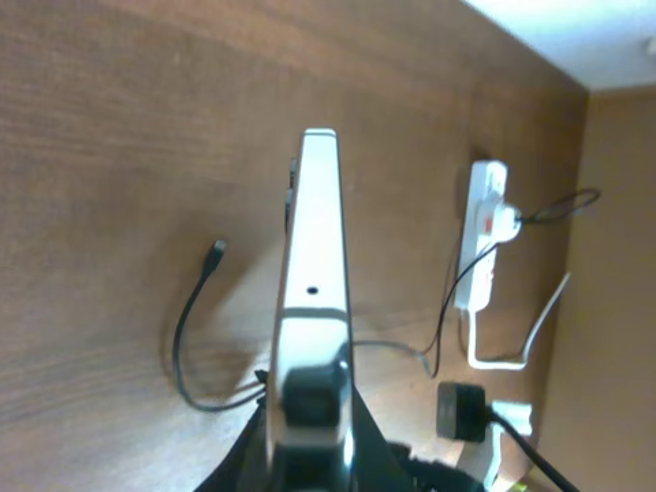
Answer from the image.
### The spot at pixel <532, 34> or the spot at pixel <304, 23>: which one is nearer the camera?
The spot at pixel <304, 23>, by the look of it.

### Checking: how far is the spot at pixel <528, 283> from the spot at pixel <463, 317>?
They're about 21.3 cm apart.

### Could you estimate how far the spot at pixel <463, 317> is from the camera?
Roughly 66.0 cm.

### Distance between the spot at pixel <207, 453> and the spot at pixel <164, 51> please
Approximately 33.0 cm.

### I want the one farther from the camera, the spot at pixel <164, 51> or the spot at pixel <207, 453>.
The spot at pixel <207, 453> is further away.

